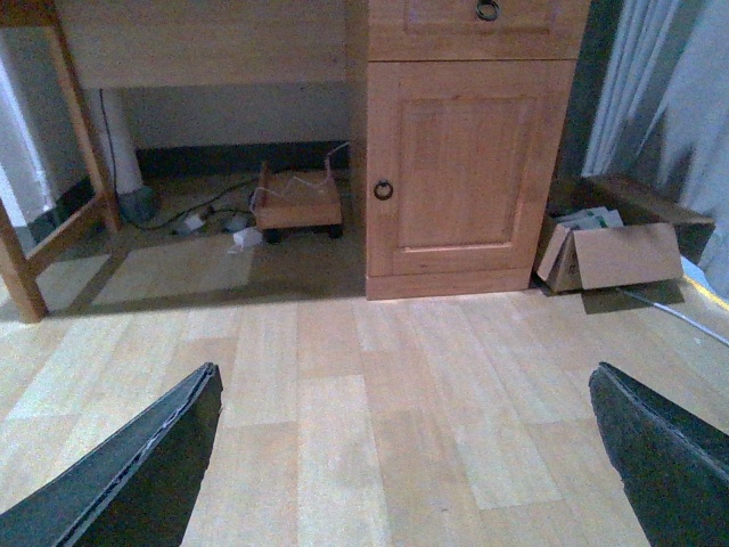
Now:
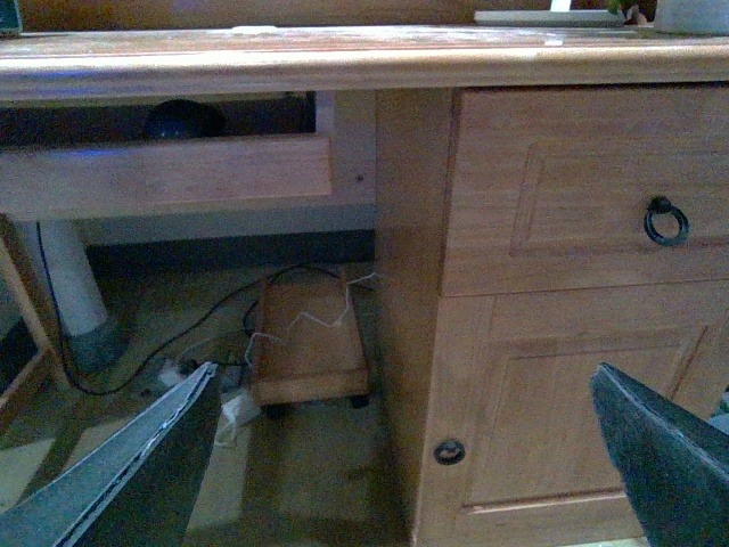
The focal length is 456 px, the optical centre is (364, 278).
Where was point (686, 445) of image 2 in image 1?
on the gripper
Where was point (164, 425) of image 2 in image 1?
on the gripper
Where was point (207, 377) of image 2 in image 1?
on the gripper
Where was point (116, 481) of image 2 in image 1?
on the gripper
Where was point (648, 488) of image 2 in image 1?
on the gripper
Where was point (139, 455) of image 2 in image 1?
on the gripper
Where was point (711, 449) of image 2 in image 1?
on the gripper
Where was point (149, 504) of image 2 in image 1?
on the gripper
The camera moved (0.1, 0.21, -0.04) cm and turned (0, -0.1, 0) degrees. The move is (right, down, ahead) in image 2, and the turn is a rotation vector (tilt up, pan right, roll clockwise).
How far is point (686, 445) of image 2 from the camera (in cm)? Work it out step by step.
Match in image 1: it moves with the camera, so can't triangulate
Estimated depth: about 7.5 cm
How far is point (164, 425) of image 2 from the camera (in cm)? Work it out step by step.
Match in image 1: it moves with the camera, so can't triangulate
Estimated depth: about 7.8 cm
